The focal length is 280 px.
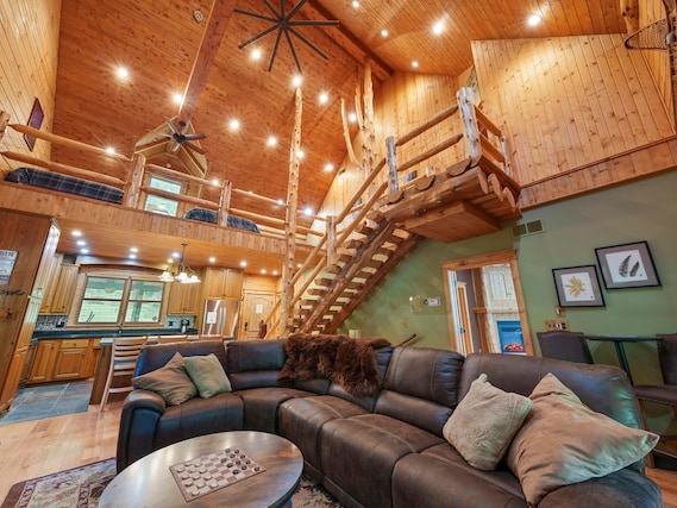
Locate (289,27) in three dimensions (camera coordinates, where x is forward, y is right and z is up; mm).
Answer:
(4954, -879, 4021)

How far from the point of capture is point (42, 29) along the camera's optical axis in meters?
4.21

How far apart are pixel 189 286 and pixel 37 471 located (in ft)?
16.9

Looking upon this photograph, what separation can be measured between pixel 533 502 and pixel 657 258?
305 cm

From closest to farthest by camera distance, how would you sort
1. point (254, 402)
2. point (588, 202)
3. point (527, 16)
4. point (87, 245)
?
point (254, 402) → point (588, 202) → point (527, 16) → point (87, 245)

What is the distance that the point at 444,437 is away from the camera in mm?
1887

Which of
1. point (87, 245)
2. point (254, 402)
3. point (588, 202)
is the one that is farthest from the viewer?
point (87, 245)

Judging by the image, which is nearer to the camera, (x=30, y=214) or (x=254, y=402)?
(x=254, y=402)

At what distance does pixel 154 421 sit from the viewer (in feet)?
7.32

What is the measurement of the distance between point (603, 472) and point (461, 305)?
4.32 meters

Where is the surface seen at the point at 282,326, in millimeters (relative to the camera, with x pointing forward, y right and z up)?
(5089, -1033, -1325)

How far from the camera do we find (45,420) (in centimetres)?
334

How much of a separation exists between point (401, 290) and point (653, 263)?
115 inches

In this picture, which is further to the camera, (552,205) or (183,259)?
(183,259)

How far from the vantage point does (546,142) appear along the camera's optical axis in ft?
12.0

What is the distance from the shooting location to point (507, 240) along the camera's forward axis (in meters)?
3.81

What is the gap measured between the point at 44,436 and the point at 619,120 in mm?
7125

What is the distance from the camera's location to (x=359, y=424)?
6.76 feet

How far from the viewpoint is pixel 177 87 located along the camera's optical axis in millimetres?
6463

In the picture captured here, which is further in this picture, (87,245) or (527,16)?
(87,245)

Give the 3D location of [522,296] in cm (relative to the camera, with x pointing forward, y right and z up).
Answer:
(358, 232, -54)

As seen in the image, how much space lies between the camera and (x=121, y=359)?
3.87 meters

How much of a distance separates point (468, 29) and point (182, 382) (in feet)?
22.0
